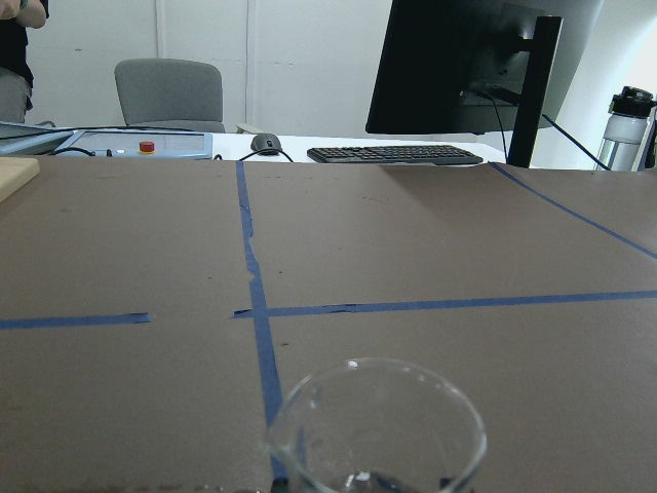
The depth of the spot at pixel [416, 397] is 0.257 m.
Measured from the camera, the spot at pixel [160, 174] is 0.591 m away.
From the camera's viewpoint, the farther of the spot at pixel [205, 114] and the spot at pixel [8, 308] is the spot at pixel [205, 114].
The range from the camera to the spot at pixel [63, 49] is 2.204 m.
Out of the spot at pixel [527, 405] and the spot at pixel [388, 107], the one further from the camera is the spot at pixel [388, 107].
The spot at pixel [527, 405] lies at a distance from the spot at pixel [416, 397] of about 0.064 m.
